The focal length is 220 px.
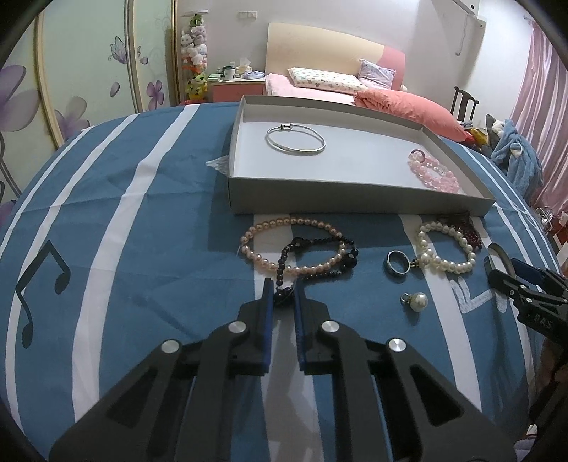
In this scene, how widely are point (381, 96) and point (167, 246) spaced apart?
1364mm

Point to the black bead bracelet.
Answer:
[312, 254]

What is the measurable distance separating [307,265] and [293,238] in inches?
0.91

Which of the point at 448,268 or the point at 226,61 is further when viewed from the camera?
the point at 226,61

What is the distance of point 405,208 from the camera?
0.173 meters

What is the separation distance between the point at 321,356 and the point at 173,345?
4.9cm

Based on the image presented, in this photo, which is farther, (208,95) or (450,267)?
(208,95)

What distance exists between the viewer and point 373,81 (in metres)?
1.623

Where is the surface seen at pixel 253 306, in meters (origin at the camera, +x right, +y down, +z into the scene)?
(-0.013, 0.033, 0.091)

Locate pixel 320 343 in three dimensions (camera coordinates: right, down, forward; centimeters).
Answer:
(1.3, 3.9, 6.8)

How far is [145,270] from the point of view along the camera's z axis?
12.3cm

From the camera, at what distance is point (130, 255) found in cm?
12.8

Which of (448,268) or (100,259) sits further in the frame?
(448,268)

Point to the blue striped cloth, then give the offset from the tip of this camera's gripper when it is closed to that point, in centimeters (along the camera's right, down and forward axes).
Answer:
(142, 220), offset (-11.2, -4.3, 1.7)

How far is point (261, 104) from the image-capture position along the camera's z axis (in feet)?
0.879

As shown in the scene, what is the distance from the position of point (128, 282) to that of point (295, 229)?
12.4cm

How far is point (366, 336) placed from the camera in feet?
0.367

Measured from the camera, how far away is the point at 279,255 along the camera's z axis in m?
0.143

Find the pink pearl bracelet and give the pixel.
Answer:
(286, 221)

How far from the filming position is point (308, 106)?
0.278 meters

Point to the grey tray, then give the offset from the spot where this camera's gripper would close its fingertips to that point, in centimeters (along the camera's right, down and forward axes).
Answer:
(355, 204), offset (5.6, -5.6, 3.2)
